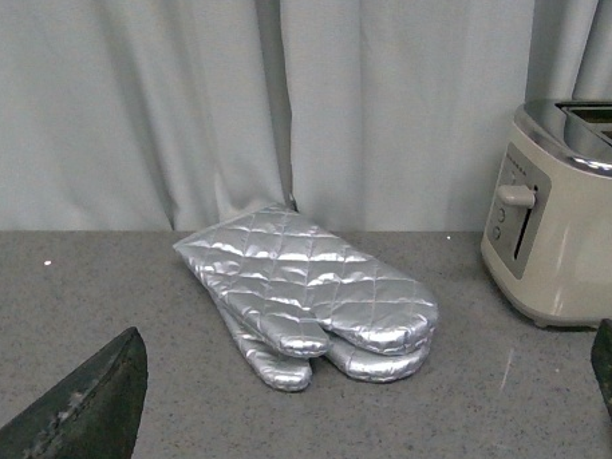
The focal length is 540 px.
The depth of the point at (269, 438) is forty-one centimetres.
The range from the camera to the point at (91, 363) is eight centimetres.
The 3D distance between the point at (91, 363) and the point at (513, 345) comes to forty-nine centimetres.
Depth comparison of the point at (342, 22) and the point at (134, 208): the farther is the point at (134, 208).
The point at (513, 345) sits fifty-one centimetres from the camera.
